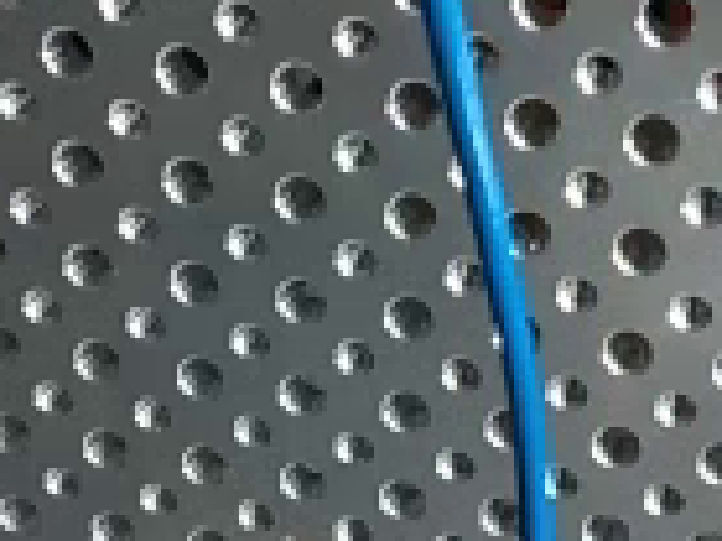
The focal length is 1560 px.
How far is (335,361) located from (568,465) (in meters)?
0.048

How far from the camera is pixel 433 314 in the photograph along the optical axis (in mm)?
282

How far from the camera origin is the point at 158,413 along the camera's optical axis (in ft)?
1.029

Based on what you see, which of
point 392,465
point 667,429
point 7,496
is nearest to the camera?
point 667,429

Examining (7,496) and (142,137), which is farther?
(7,496)

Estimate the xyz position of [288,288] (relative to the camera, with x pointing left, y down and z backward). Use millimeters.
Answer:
(13, 3, -291)

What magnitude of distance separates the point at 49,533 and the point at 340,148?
0.369ft

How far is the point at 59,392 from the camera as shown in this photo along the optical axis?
1.044 feet

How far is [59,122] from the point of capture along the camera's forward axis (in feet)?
0.939

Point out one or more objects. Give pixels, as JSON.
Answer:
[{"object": "blue cable", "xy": [480, 210]}]

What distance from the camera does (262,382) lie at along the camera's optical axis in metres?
0.299

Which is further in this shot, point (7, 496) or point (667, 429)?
point (7, 496)

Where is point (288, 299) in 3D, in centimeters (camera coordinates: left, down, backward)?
(1.3, 0.5, -29.2)

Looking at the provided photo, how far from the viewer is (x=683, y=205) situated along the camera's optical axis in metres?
0.259

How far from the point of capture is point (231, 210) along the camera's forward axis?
28.4cm

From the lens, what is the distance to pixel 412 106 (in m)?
0.269

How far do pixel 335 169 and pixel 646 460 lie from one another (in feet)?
0.254
